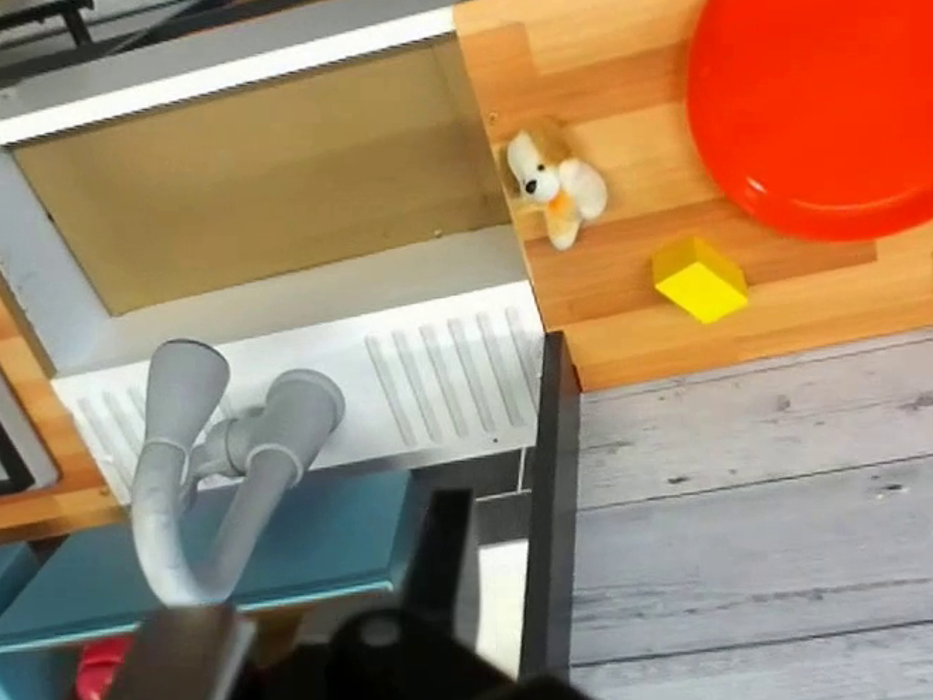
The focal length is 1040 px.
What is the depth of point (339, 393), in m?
0.657
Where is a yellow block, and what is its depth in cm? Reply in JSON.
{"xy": [701, 279], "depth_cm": 56.8}
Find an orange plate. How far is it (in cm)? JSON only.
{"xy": [865, 60], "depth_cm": 53.1}
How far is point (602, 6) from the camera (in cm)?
53.0
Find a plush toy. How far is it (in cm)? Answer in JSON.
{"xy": [556, 184], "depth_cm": 53.9}
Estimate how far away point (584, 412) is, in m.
0.633
